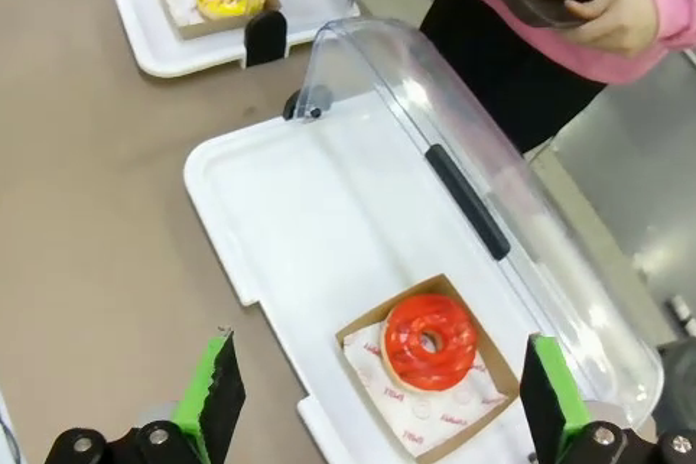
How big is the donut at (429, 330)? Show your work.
Real size ≈ 9.0 cm
Edges: (428, 295), (428, 391)
Apparent size = 391 - 295 = 96 px
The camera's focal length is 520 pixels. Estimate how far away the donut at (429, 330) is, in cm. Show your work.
Depth = focal length * real size / apparent size = 520 * 9.0 / 96 = 48.8 cm
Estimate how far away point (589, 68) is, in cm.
77.8
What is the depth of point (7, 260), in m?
0.43
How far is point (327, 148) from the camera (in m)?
0.58
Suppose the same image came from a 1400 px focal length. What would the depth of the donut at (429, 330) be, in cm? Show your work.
Depth = focal length * real size / apparent size = 1400 * 9.0 / 96 = 131.2 cm
